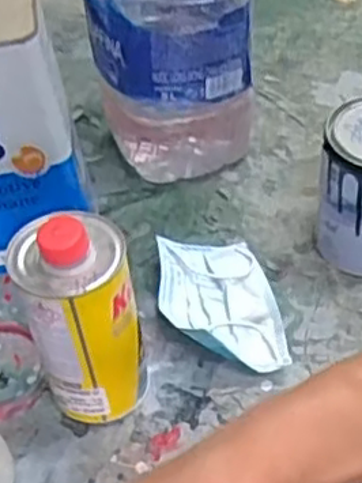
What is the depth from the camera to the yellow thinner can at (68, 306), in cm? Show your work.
Edges: (57, 211), (97, 425)
Real size across the line of sight ≈ 17.0 cm
Size in the image = √((97 - 57)² + (425 - 211)²) = 218 px
Focal length ≈ 790 px
Distance from the camera = focal length · real size / size in the image = 790 · 17.0 / 218 = 61.6 cm
